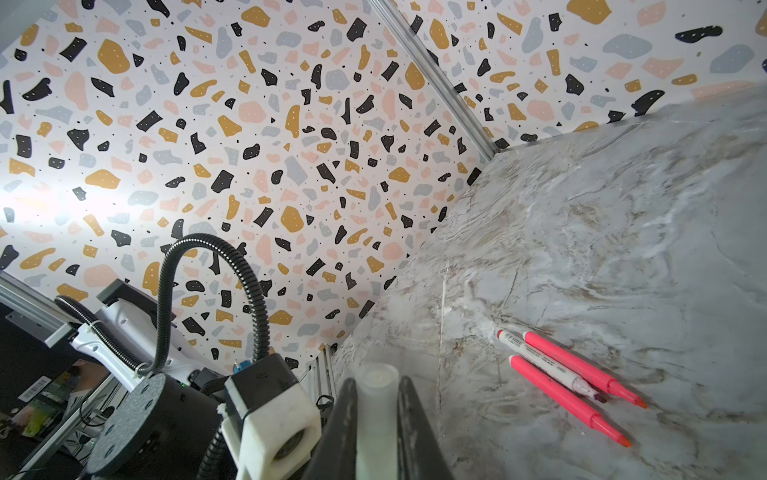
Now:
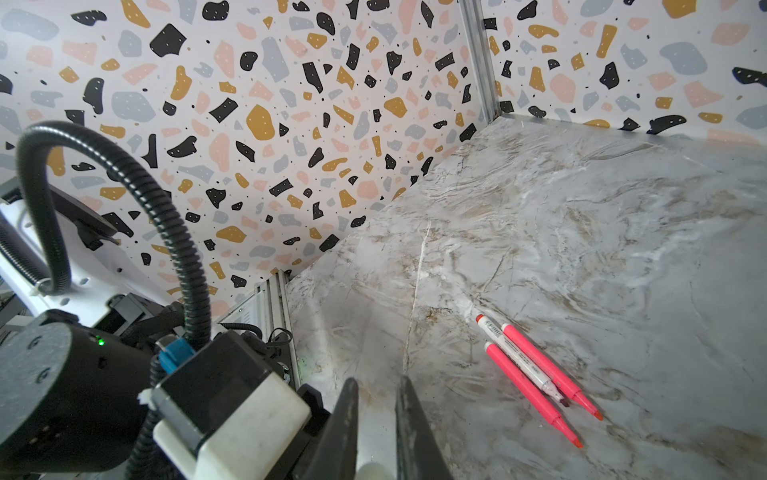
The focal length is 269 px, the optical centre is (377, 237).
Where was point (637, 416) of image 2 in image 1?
[690, 393]
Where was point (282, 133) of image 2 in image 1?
[309, 222]
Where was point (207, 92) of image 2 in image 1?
[250, 207]
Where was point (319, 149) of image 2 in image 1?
[341, 227]
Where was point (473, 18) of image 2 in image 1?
[444, 89]
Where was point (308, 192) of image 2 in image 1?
[339, 266]
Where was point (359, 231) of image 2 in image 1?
[389, 289]
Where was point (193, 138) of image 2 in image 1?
[244, 244]
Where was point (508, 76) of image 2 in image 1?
[491, 119]
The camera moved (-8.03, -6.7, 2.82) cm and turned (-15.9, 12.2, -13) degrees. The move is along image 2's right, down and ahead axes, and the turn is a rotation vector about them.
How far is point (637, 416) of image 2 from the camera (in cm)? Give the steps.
In image 1: (690, 393)
Lens distortion: small, but non-square pixels can throw off triangulation
Depth by eye ≈ 25.7 cm
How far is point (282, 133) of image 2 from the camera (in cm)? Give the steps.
In image 1: (309, 222)
Lens distortion: small
With the camera's turn undone = (309, 222) rotated by (15.9, -12.2, 13) degrees = (252, 115)
Parallax in x = 252 - 282 = -30 px
Pixels from centre = 252 - 377 = -125 px
Depth = (focal length · move right - pixels from centre · move ahead) / parallax = (269 · (-8.03) - (-125) · 2.82) / (-30) = (-2160.07 - (-352.5)) / (-30) = -1807.57 / (-30) = 60.3 cm
